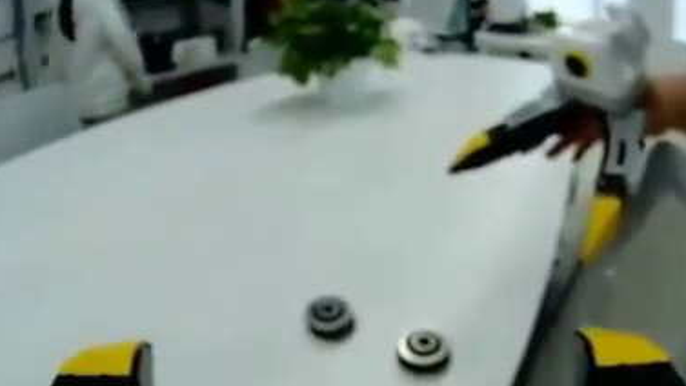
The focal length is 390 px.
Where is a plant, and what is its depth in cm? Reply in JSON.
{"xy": [322, 35], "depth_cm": 88.0}
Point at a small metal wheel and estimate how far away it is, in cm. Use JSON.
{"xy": [423, 352], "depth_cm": 27.5}
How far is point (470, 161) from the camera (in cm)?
33.4
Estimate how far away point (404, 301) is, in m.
0.352
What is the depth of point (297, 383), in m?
0.267
